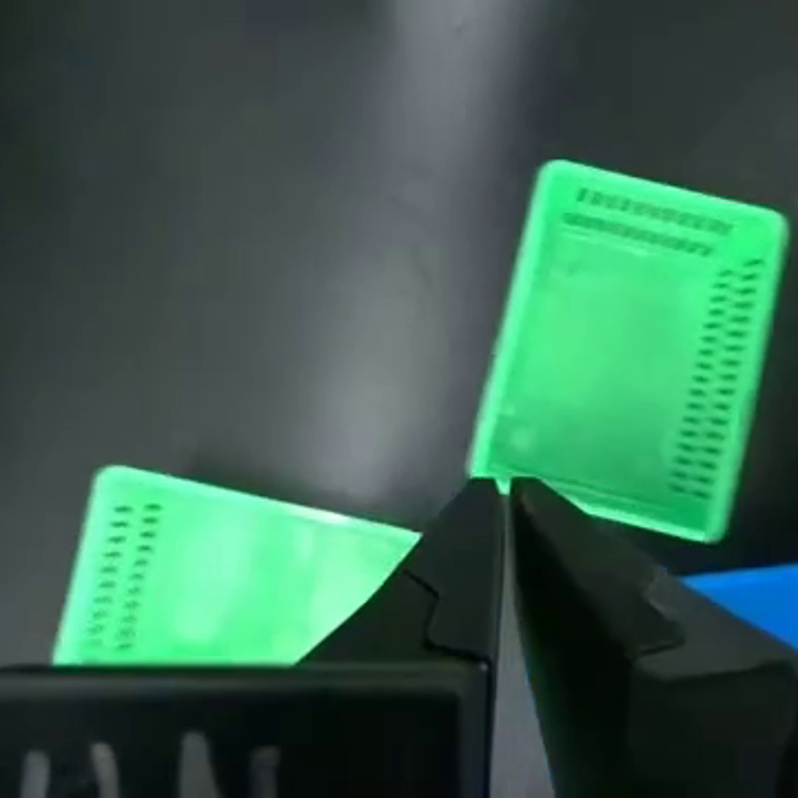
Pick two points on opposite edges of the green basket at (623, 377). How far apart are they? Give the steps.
Actual span ≈ 12.4 cm
Edge pixels: (504, 320), (756, 381)
Apparent span = sqrt((756 - 504)^2 + (381 - 320)^2) = 259 px
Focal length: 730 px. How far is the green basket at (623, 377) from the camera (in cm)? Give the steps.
Distance = focal length * actual span / apparent span = 730 * 12.4 / 259 = 34.9 cm
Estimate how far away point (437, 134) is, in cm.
38.9
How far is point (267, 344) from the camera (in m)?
0.38
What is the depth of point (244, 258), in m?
0.39
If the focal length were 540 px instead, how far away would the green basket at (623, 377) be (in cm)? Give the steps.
Distance = focal length * actual span / apparent span = 540 * 12.4 / 259 = 25.9 cm
